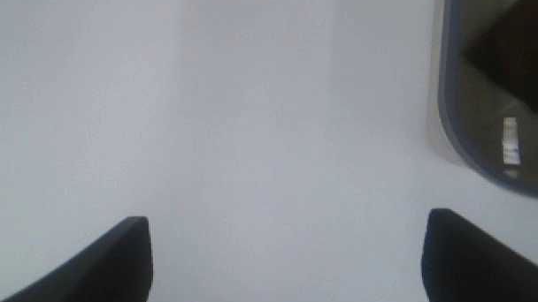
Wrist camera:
1. I need to know whether the dark brown folded towel at (522,57) is less than 0.49 m from the hand's fingertips. (yes/no)
Yes.
